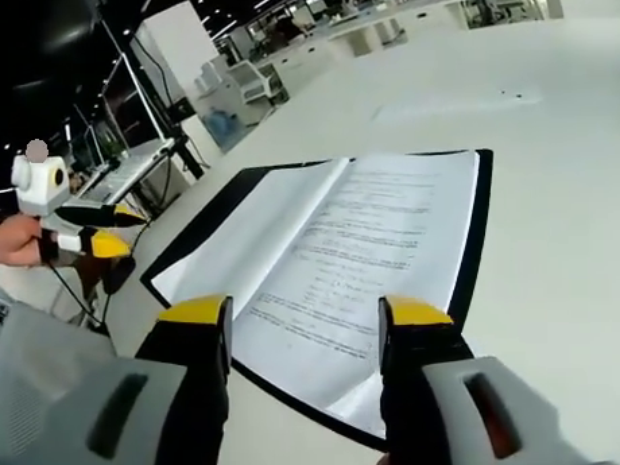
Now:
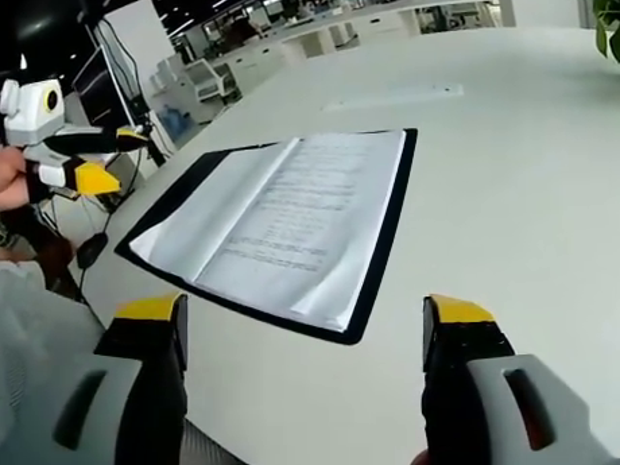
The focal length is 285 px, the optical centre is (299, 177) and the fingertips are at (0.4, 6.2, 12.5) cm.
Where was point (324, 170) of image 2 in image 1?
[380, 207]
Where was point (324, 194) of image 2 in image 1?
[380, 244]
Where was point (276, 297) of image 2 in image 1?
[314, 387]
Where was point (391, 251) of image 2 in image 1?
[468, 314]
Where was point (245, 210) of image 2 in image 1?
[285, 252]
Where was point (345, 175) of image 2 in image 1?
[407, 216]
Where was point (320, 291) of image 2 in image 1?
[368, 387]
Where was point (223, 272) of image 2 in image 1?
[252, 340]
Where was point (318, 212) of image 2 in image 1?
[372, 270]
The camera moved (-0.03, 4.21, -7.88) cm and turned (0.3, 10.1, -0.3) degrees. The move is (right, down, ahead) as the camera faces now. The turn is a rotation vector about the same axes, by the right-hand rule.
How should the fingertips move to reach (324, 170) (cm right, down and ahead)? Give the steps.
Same point in image 1: (380, 207)
Lens distortion: small
With the camera's turn undone = (380, 207) rotated by (-0.3, -10.1, 0.3) degrees = (328, 208)
Shift in y = 208 - 170 = 38 px
Pixels from centre = 208 - 177 = 31 px
Depth = (focal length * move down - pixels from centre * move ahead) / shift = (285 * 4.21 - 31 * (-7.88)) / 38 = (1199.85 - (-244.28)) / 38 = 1444.13 / 38 = 38.0 cm
Right of the camera = (x - centre x) * depth / focal length = (324 - 299) * 38.0 / 285 = 3.3 cm
Down from the camera = (y - centre y) * depth / focal length = (170 - 177) * 38.0 / 285 = -0.9 cm
From the fingertips = (right, down, depth) - fingertips = (3.3, -0.9, 38.0) - (0.4, 6.2, 12.5) = (2.9, -7.1, 25.5) cm
Between the fingers? no
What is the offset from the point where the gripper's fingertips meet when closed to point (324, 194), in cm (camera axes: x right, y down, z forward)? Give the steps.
Same point in image 1: (380, 244)
Lens distortion: small
With the camera's turn undone = (380, 244) rotated by (-0.3, -10.1, 0.3) degrees = (328, 244)
Shift in y = 244 - 194 = 50 px
Pixels from centre = 244 - 177 = 67 px
Depth = (focal length * move down - pixels from centre * move ahead) / shift = (285 * 4.21 - 67 * (-7.88)) / 50 = (1199.85 - (-527.96)) / 50 = 1727.81 / 50 = 34.6 cm
Right of the camera = (x - centre x) * depth / focal length = (324 - 299) * 34.6 / 285 = 3.0 cm
Down from the camera = (y - centre y) * depth / focal length = (194 - 177) * 34.6 / 285 = 2.1 cm
From the fingertips = (right, down, depth) - fingertips = (3.0, 2.1, 34.6) - (0.4, 6.2, 12.5) = (2.6, -4.1, 22.1) cm
Between the fingers? no
